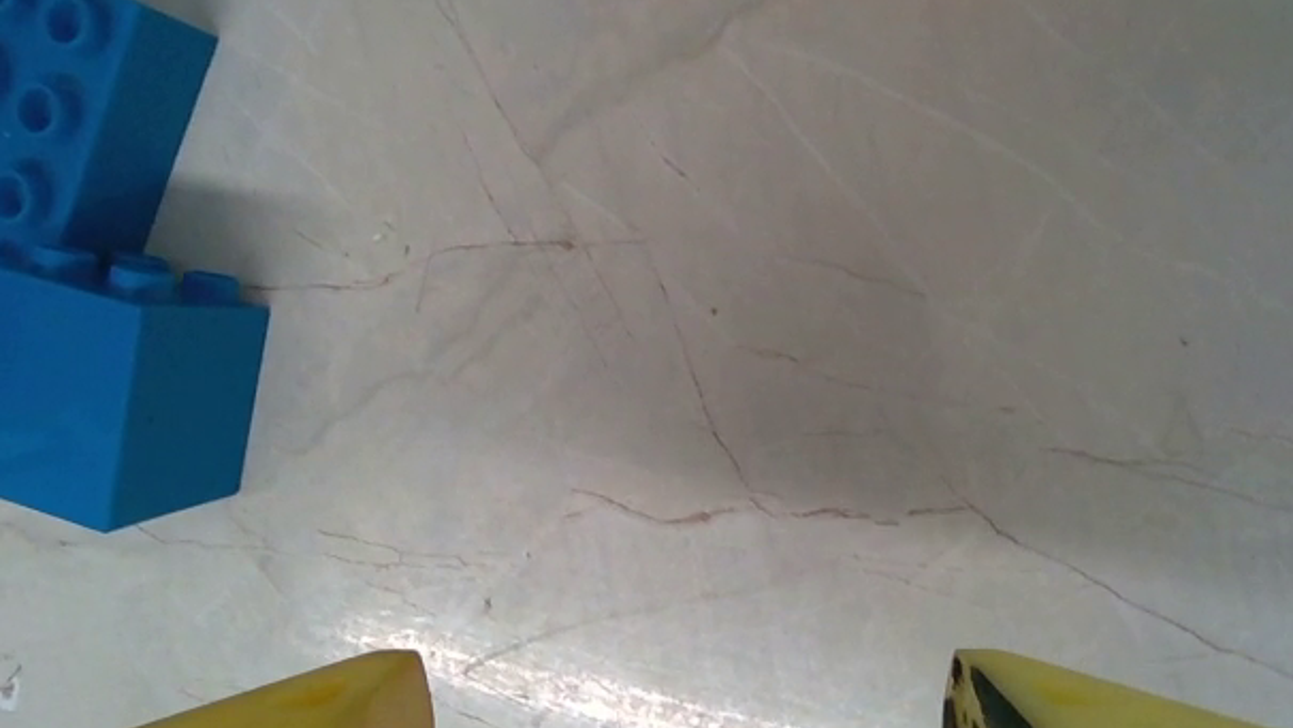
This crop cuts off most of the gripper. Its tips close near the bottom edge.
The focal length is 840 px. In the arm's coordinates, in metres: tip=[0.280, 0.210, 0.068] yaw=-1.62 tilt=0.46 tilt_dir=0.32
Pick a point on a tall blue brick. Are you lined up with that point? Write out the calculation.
Tall blue brick: at (101, 75)
Spot straight below the gripper: (740, 568)
Error right in the picture ≈ -0.107 m
Error up in the picture ≈ 0.087 m
Picture right, in the arm's axes = (cos(yaw), sin(yaw)) = (cos(-1.62), sin(-1.62)) = (-0.049, -0.999)
Picture up, in the arm's axes = (-sin(yaw), cos(yaw)) = (0.999, -0.049)
Move = error right × picture right + error up × picture up = -0.107 × (-0.049, -0.999) + 0.087 × (0.999, -0.049) = (0.092, 0.103) m
New position = tip + move = (0.280, 0.210) + (0.092, 0.103) = (0.372, 0.313) m
Distance to move = √(0.092² + 0.103²) = 0.138 m
Lined up (within 0.02 m)? 0.138 ≥ 0.02, so no
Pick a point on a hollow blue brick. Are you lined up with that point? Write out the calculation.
Hollow blue brick: at (131, 364)
Spot straight below the gripper: (740, 568)
Error right in the picture ≈ -0.094 m
Error up in the picture ≈ 0.037 m
Picture right, in the arm's axes = (cos(yaw), sin(yaw)) = (cos(-1.62), sin(-1.62)) = (-0.049, -0.999)
Picture up, in the arm's axes = (-sin(yaw), cos(yaw)) = (0.999, -0.049)
Move = error right × picture right + error up × picture up = -0.094 × (-0.049, -0.999) + 0.037 × (0.999, -0.049) = (0.042, 0.092) m
New position = tip + move = (0.280, 0.210) + (0.042, 0.092) = (0.322, 0.302) m
Distance to move = √(0.042² + 0.092²) = 0.101 m
Lined up (within 0.02 m)? 0.101 ≥ 0.02, so no
